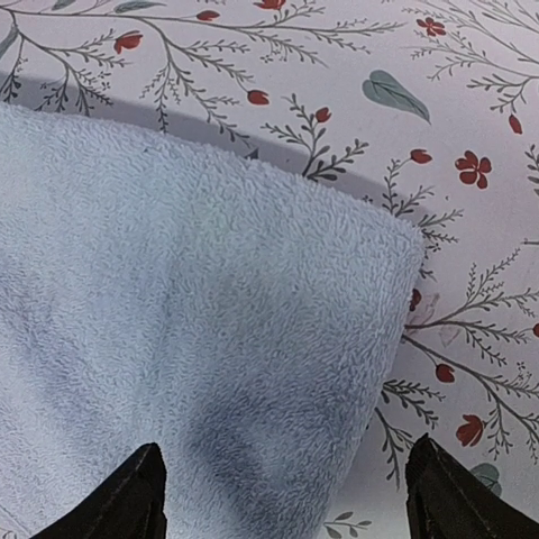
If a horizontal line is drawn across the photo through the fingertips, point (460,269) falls above it.
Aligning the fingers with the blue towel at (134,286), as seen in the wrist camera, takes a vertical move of 0.031 meters up.
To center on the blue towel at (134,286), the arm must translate left.
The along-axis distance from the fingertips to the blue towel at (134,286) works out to 0.043 meters.
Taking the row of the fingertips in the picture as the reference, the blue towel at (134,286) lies above it.
